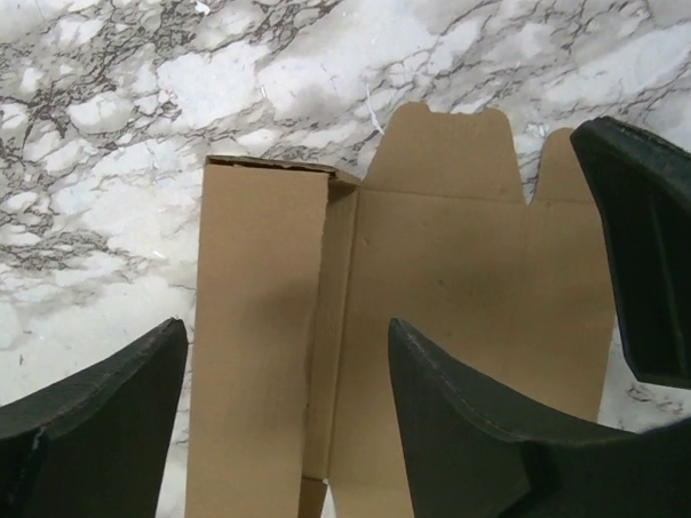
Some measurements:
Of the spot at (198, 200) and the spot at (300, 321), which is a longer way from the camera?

The spot at (198, 200)

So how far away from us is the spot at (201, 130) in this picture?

10.9 inches

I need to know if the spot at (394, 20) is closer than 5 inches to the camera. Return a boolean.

False

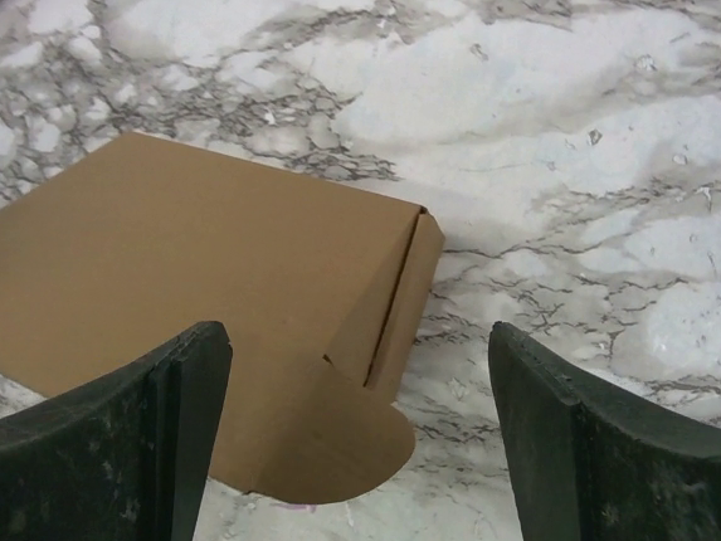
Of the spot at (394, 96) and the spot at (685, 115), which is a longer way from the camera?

The spot at (394, 96)

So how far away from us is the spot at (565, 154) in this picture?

10.9 inches

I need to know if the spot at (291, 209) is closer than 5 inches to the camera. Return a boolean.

False

